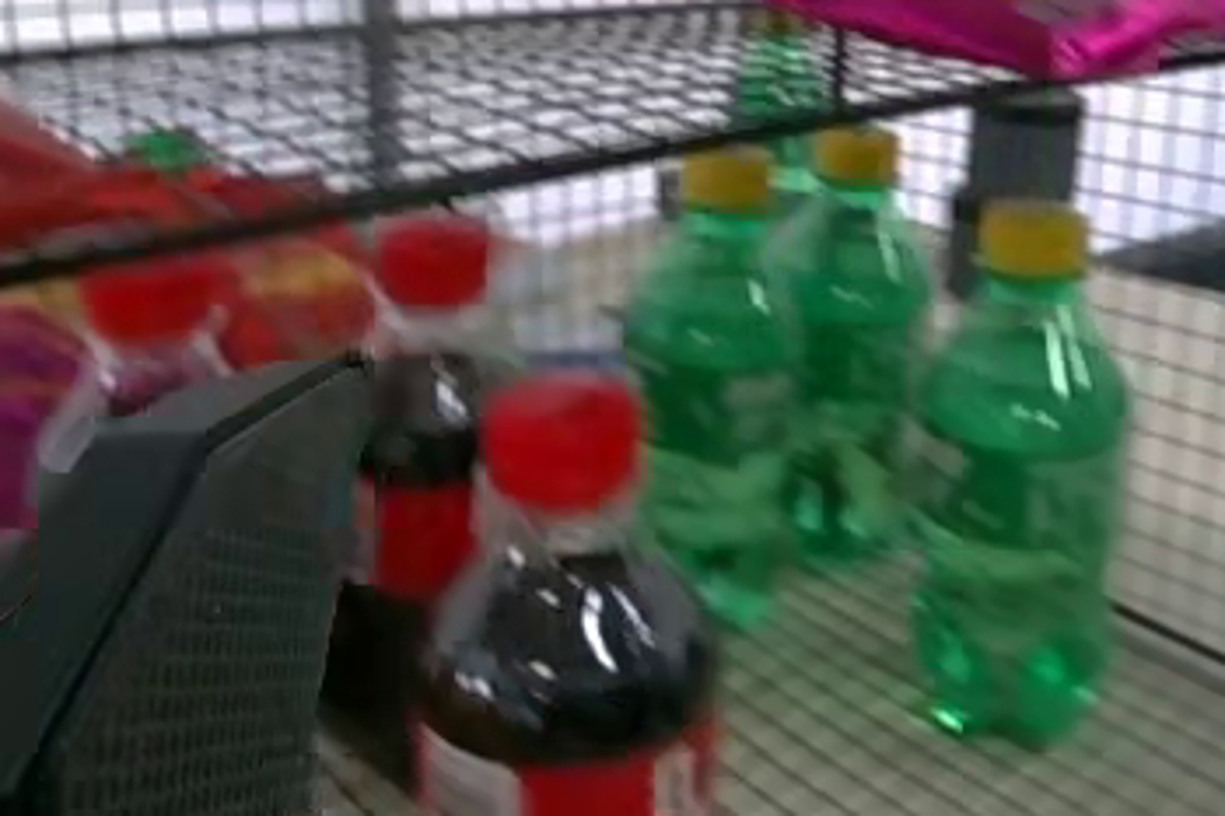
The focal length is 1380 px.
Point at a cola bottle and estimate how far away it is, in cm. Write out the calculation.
Location: (565, 730)
Edges: (418, 731), (715, 731)
Size in the image = 715 - 418 = 297 px
True size: about 5.6 cm
Depth = focal length * true size / size in the image = 1380 * 5.6 / 297 = 26.0 cm
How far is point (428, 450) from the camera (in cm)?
34.1
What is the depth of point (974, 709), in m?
0.399
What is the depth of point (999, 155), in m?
0.756
